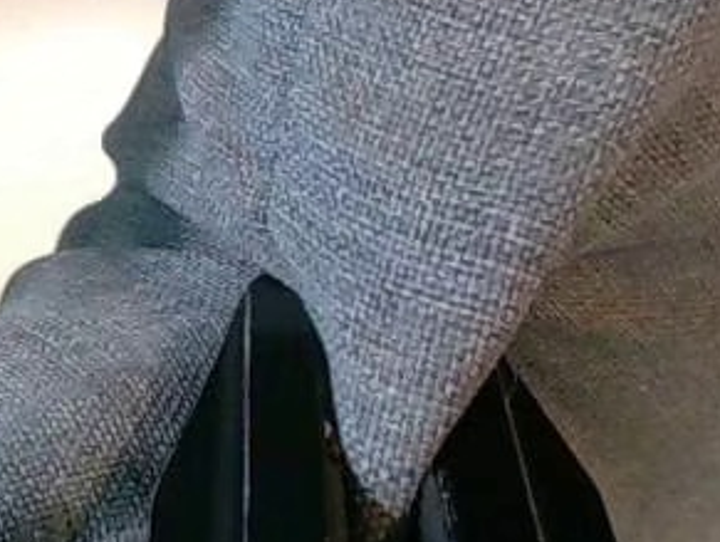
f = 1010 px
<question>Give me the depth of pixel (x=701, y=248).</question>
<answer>109 mm.</answer>
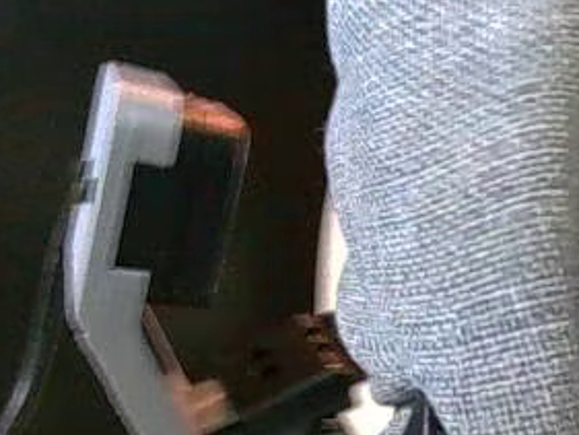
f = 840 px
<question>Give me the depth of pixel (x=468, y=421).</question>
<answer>76 mm.</answer>
